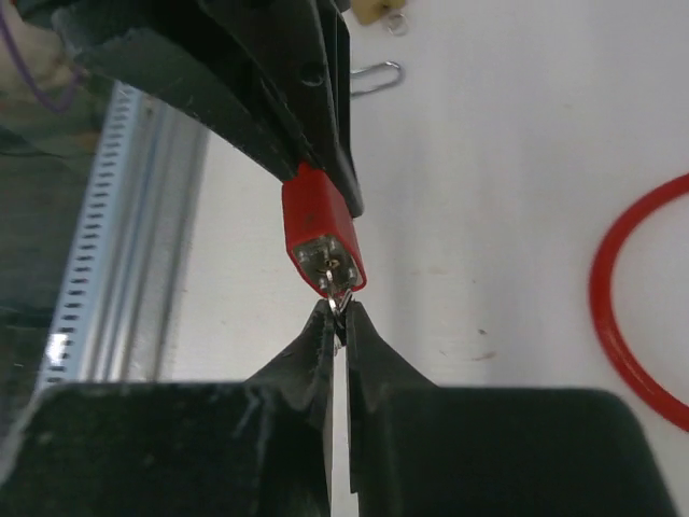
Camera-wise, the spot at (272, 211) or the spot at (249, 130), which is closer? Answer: spot at (249, 130)
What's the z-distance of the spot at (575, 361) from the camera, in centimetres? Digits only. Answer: 26.0
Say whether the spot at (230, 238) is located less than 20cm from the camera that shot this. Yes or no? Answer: No
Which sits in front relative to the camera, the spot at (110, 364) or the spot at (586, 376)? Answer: spot at (586, 376)
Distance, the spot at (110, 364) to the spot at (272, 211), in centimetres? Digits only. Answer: 18.3
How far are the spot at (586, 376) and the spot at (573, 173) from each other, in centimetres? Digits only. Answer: 14.0
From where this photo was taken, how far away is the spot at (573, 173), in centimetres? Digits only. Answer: 29.7
